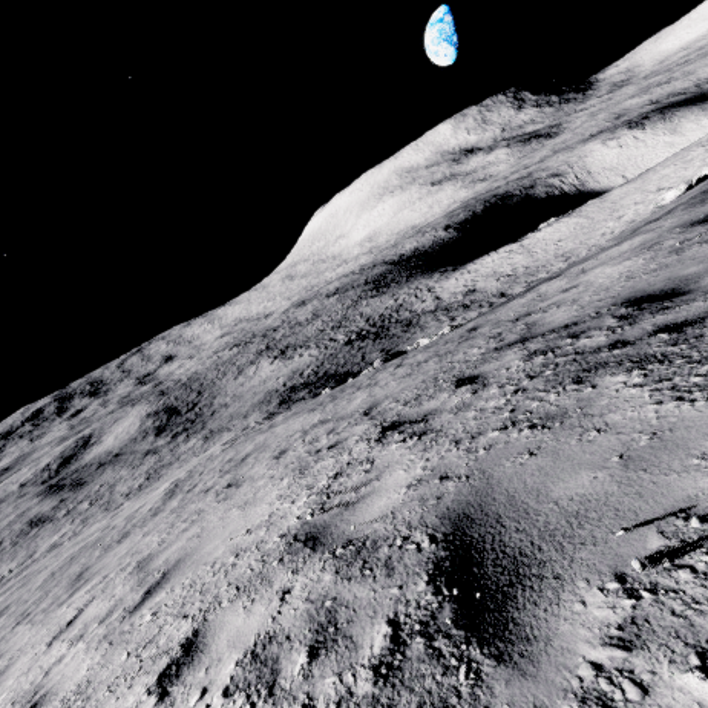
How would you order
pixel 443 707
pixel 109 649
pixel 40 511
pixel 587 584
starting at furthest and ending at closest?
pixel 40 511 → pixel 109 649 → pixel 587 584 → pixel 443 707

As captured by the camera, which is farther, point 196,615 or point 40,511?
point 40,511

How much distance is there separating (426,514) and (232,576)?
1.87 meters

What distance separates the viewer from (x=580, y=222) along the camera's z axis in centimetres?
4959

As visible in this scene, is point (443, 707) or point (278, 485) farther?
point (278, 485)

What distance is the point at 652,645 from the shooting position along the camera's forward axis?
1.33 m

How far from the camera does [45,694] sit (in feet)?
12.3

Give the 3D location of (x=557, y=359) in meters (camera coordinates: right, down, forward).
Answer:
(1.84, 0.07, 4.64)

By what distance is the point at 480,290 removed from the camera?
49.4 meters

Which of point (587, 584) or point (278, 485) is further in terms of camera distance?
point (278, 485)

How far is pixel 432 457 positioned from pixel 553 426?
0.95 m

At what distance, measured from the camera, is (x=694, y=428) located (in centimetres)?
229

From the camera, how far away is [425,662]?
1.67 metres

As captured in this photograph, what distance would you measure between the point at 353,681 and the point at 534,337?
5131 millimetres

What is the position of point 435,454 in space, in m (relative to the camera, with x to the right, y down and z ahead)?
(0.62, 0.79, 3.77)

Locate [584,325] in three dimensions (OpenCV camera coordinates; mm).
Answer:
(2405, -270, 5389)

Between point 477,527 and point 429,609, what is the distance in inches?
21.4

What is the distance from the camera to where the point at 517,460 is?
2.90 metres

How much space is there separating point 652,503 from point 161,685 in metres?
2.69

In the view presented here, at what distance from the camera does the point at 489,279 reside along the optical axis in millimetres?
51651

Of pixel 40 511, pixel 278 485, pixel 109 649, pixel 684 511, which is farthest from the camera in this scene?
pixel 40 511

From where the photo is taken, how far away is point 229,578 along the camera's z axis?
3727mm

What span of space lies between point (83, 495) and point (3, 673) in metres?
44.5
